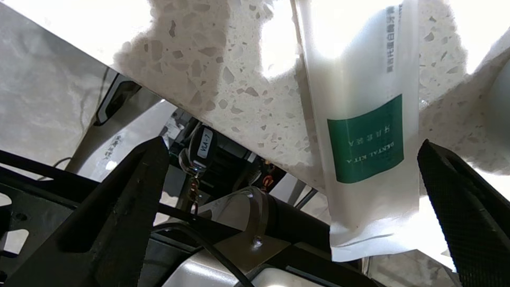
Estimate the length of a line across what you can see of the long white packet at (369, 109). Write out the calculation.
Physical size ≈ 3.7 cm
Edge pixels: (314, 118), (418, 103)
Size in pixels = sqrt((418 - 314)^2 + (118 - 103)^2) = 105 px
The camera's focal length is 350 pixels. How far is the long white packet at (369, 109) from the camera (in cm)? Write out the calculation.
Depth = focal length * physical size / size in pixels = 350 * 3.7 / 105 = 12.3 cm
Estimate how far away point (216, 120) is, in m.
0.121
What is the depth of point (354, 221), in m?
0.148
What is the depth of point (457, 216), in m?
0.098
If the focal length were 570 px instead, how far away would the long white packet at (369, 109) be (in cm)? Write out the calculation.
Depth = focal length * physical size / size in pixels = 570 * 3.7 / 105 = 20.1 cm
